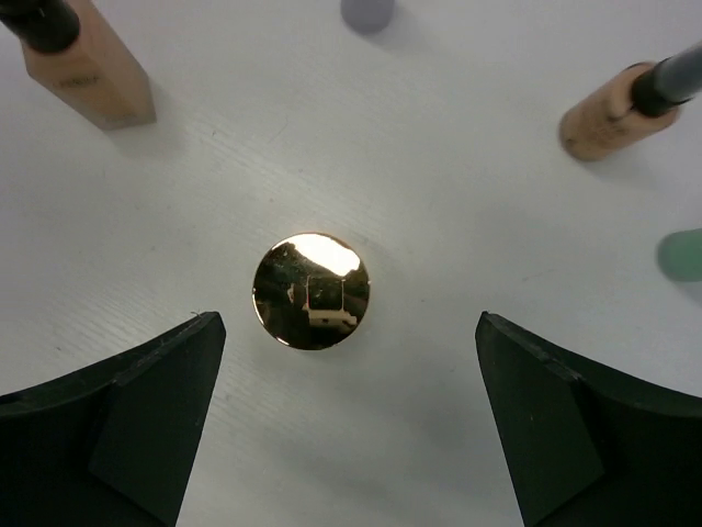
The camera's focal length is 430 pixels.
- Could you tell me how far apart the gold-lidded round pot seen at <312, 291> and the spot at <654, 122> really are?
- 18.6 centimeters
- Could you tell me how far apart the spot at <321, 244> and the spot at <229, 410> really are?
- 10.9 centimeters
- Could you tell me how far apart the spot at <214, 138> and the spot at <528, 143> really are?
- 18.6 centimeters
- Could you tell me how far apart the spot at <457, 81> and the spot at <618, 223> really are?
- 13.0 centimeters
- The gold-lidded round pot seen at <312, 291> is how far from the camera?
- 20.1 centimeters
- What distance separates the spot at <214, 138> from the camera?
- 24.7 centimeters
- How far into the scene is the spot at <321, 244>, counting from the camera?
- 20.3 centimeters
